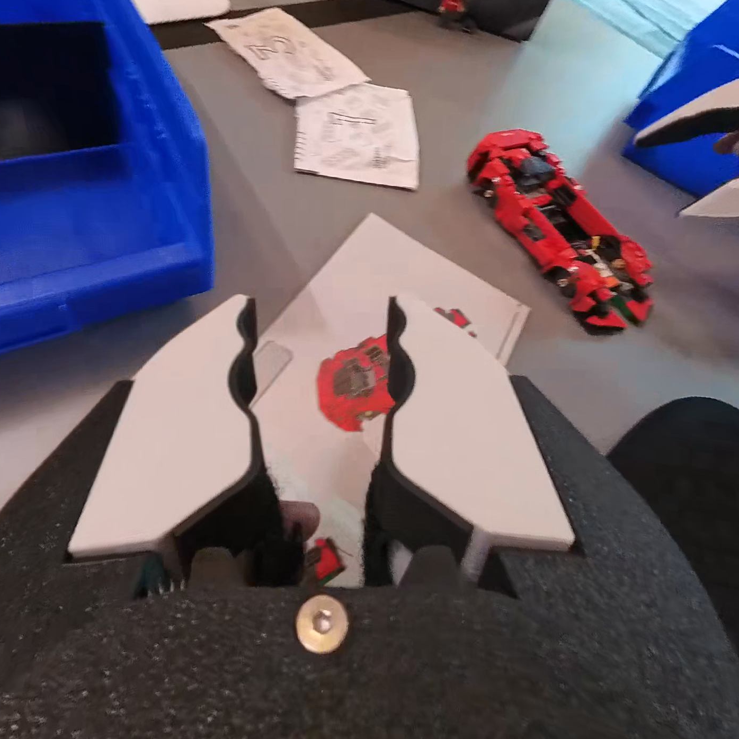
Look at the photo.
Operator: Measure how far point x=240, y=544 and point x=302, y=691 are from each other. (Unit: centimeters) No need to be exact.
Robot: 3 cm.
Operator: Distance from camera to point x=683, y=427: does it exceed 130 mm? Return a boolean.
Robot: True
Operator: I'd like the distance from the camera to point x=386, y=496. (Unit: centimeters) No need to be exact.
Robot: 8 cm.
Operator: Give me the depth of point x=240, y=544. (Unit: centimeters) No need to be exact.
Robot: 8 cm.
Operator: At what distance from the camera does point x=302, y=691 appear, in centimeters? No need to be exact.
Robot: 5 cm.
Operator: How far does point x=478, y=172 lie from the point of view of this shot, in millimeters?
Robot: 333 mm.
